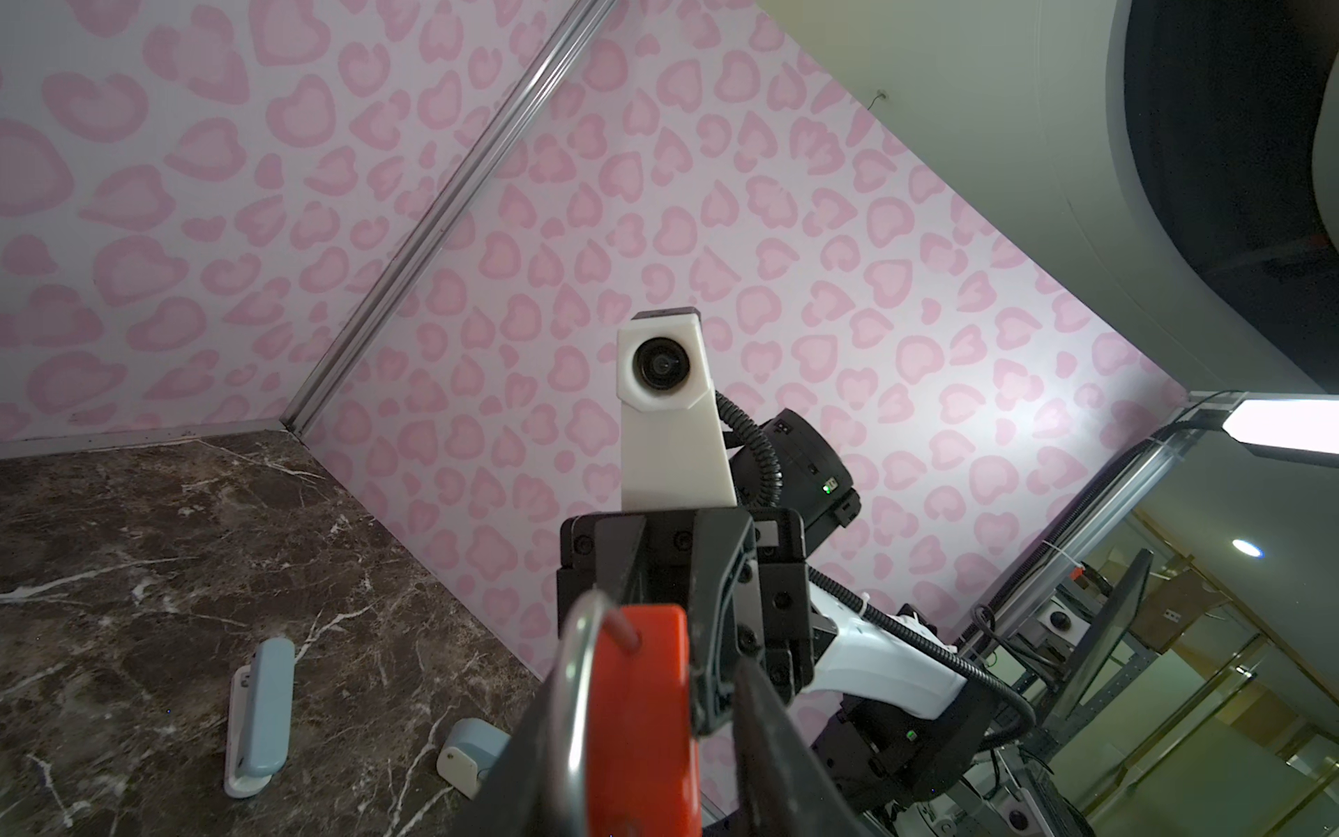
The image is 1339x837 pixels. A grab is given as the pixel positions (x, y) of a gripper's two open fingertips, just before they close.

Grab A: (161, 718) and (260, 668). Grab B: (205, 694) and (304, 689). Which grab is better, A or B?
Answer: B

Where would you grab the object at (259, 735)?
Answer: [[209, 721], [296, 709]]

